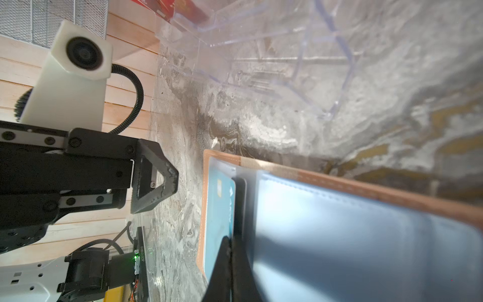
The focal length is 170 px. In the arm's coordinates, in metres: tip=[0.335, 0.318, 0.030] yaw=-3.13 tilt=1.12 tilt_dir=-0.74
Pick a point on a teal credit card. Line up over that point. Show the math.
Teal credit card: at (220, 202)
Where the gripper would land: (249, 241)
Error right in the image ≈ -0.028 m
Error up in the image ≈ 0.019 m
Image right, in the arm's axes = (cos(yaw), sin(yaw)) = (cos(-3.13), sin(-3.13)) = (-1.000, -0.012)
Image up, in the arm's axes = (-sin(yaw), cos(yaw)) = (0.012, -1.000)
Move = error right * image right + error up * image up = -0.028 * (-1.000, -0.012) + 0.019 * (0.012, -1.000) = (0.028, -0.019) m
Target = tip + move = (0.335, 0.318) + (0.028, -0.019) = (0.363, 0.299) m
Distance to move = sqrt(0.028^2 + (-0.019)^2) = 0.034 m
Lined up before the move (within 0.02 m)? 0.034 >= 0.02, so no
